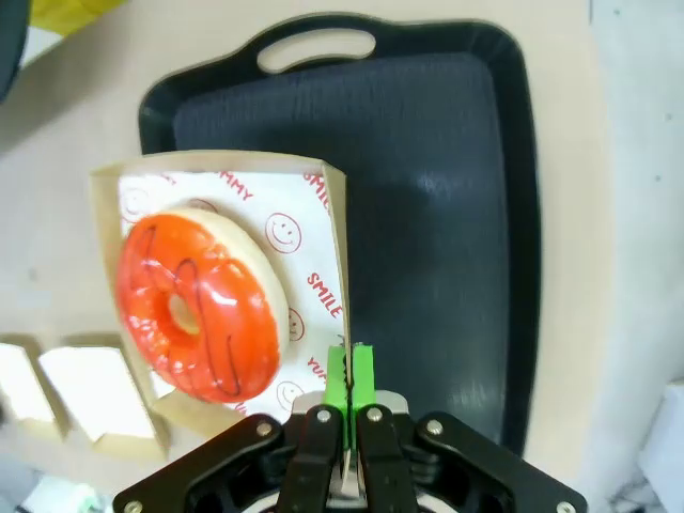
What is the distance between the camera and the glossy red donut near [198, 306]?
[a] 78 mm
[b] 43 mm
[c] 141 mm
c
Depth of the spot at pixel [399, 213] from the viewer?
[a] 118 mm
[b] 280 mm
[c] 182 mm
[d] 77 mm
b
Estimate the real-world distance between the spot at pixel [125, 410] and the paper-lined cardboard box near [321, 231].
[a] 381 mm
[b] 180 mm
a
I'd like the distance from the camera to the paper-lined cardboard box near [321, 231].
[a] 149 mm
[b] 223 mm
a
